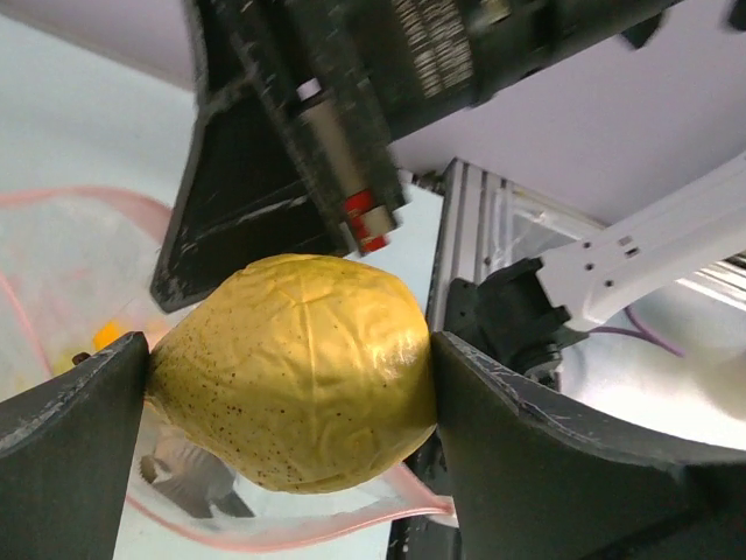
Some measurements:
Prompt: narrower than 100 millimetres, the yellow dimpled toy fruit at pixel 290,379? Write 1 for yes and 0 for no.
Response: 1

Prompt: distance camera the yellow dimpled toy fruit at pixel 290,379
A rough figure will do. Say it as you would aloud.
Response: One hundred sixteen millimetres.

